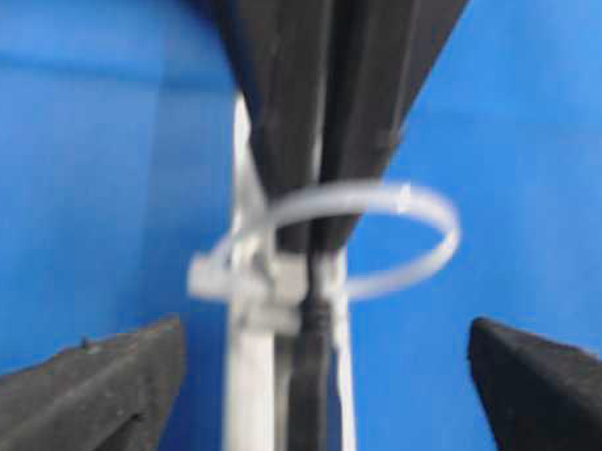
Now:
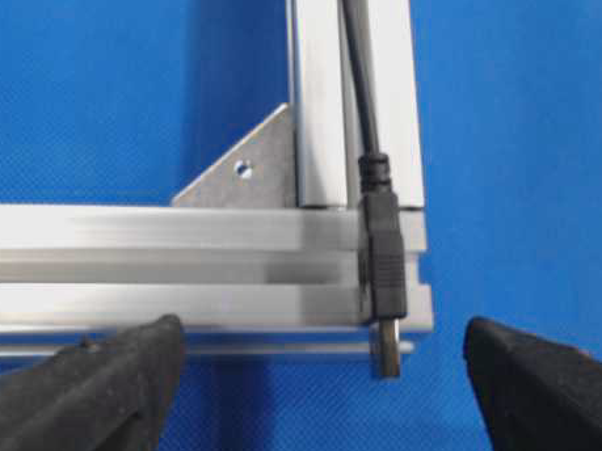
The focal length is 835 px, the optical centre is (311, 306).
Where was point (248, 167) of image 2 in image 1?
out of view
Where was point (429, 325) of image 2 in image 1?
out of view
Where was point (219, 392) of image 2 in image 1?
out of view
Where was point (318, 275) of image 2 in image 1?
out of view
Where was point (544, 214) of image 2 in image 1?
out of view
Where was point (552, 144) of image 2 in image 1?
out of view
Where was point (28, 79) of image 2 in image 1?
out of view
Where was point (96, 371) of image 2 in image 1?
on the gripper
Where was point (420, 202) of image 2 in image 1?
out of view
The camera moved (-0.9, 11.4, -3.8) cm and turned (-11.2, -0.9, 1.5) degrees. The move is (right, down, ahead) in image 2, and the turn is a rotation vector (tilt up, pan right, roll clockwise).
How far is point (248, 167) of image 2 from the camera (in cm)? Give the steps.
In image 1: out of view, so can't triangulate
Depth: about 20.7 cm
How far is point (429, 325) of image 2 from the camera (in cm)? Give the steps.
In image 1: out of view, so can't triangulate
Depth: about 19.1 cm
